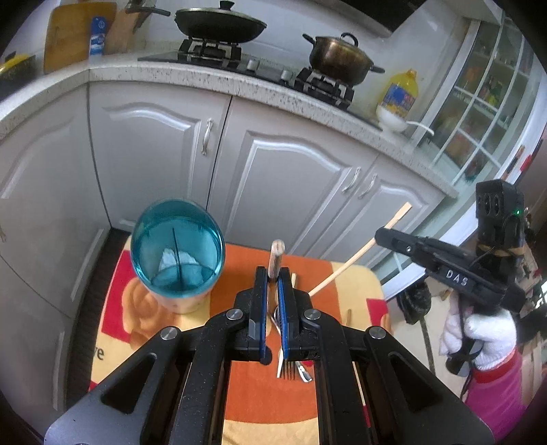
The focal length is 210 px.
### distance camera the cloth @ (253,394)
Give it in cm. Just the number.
24.3

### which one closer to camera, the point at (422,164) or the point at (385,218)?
point at (422,164)

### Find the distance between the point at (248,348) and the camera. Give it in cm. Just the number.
6.4

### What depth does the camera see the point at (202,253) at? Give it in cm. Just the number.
28.6

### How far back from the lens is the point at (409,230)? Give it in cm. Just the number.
82.5

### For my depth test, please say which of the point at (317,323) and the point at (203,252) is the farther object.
point at (203,252)

